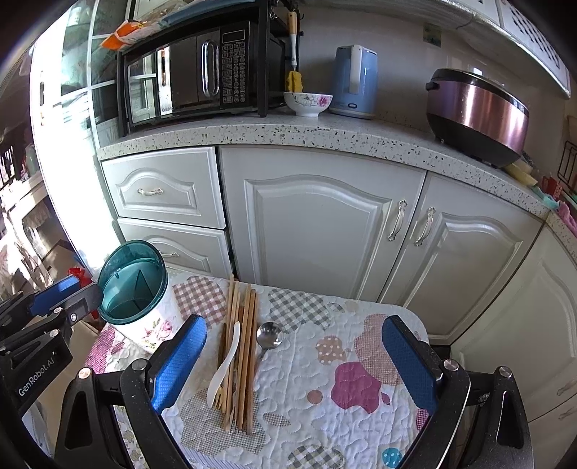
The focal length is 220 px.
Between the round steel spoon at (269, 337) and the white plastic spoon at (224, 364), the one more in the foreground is the white plastic spoon.
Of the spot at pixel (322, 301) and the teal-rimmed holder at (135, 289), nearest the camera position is the teal-rimmed holder at (135, 289).
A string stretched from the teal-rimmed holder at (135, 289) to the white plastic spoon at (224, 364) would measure 178 mm.
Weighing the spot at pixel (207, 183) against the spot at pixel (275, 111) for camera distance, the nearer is the spot at pixel (207, 183).
